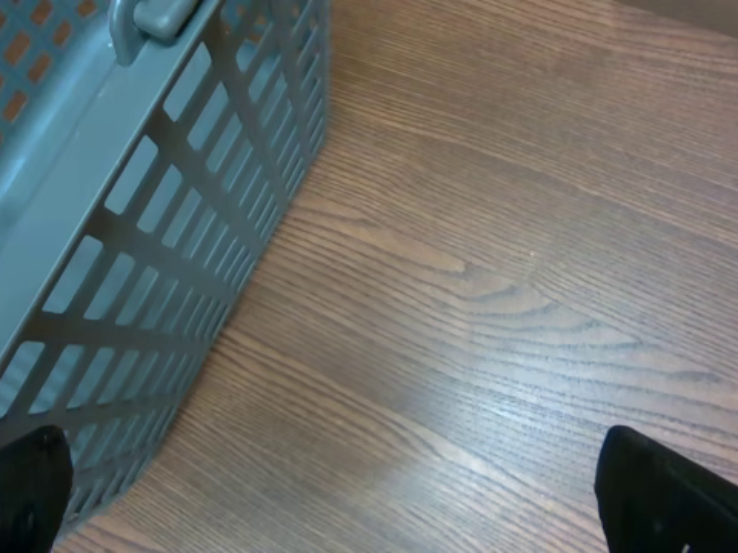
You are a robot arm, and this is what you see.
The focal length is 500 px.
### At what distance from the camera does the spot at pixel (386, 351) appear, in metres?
0.373 m

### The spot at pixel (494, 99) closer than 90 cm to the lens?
yes

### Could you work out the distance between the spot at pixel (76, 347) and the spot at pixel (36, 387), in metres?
0.023 m

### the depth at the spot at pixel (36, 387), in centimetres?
15.1 cm

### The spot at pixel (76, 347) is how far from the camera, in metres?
0.171 m

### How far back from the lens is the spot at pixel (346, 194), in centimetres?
40.0 cm

